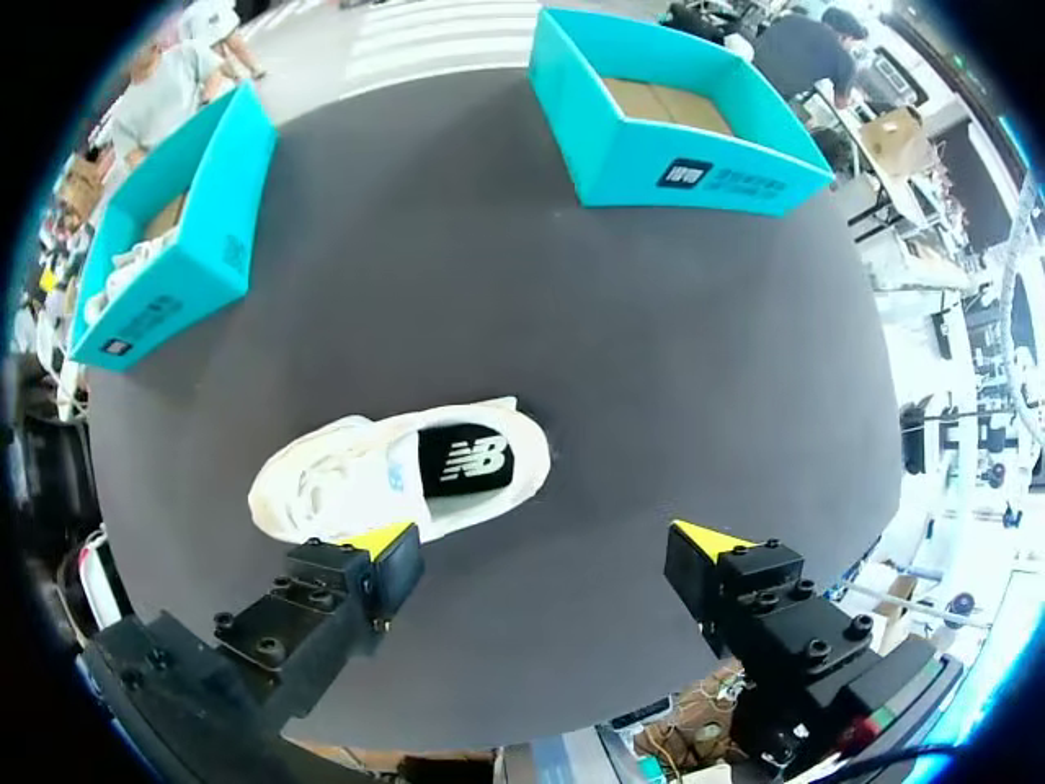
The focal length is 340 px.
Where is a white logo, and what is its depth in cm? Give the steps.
Position in the image: (480, 458)
Endpoints: (446, 462), (501, 453)
Size in pixels = √((501 - 446)² + (462 - 453)²) = 56 px
Actual size ≈ 4.6 cm
Distance = focal length · actual size / size in pixels = 340 · 4.6 / 56 = 27.9 cm
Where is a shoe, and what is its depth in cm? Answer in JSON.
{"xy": [444, 469], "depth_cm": 26.9}
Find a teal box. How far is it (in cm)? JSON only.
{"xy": [626, 162], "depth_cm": 27.0}
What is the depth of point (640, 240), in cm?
35.6
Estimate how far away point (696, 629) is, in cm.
33.7
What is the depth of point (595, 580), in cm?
32.2
